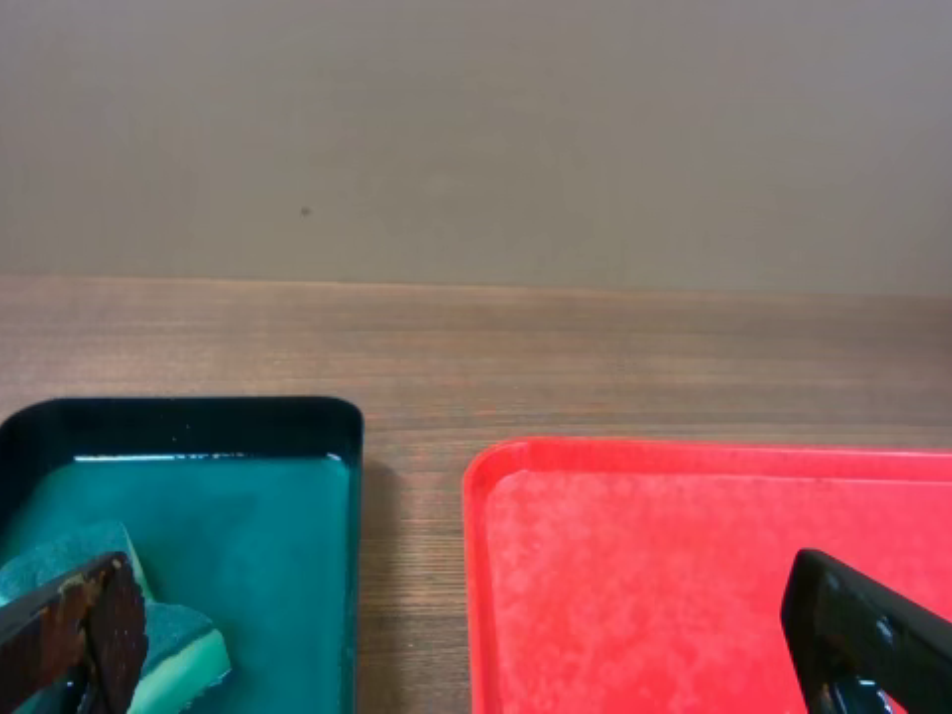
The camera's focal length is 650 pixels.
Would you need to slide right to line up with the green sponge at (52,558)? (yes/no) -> No.
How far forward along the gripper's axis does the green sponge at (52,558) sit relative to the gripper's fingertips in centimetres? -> 13.1
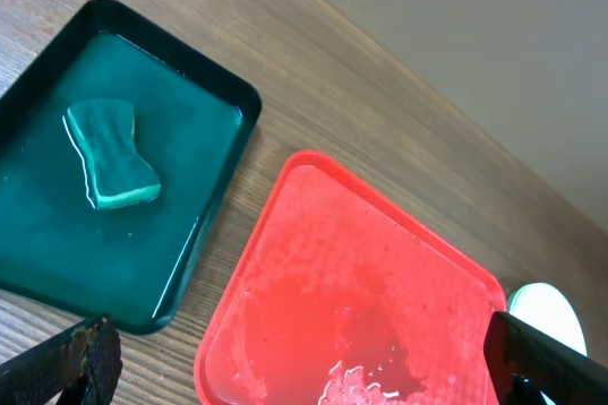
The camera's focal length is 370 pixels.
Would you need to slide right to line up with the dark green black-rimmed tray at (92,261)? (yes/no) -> No.
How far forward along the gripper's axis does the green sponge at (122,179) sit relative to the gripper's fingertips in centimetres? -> 21.6
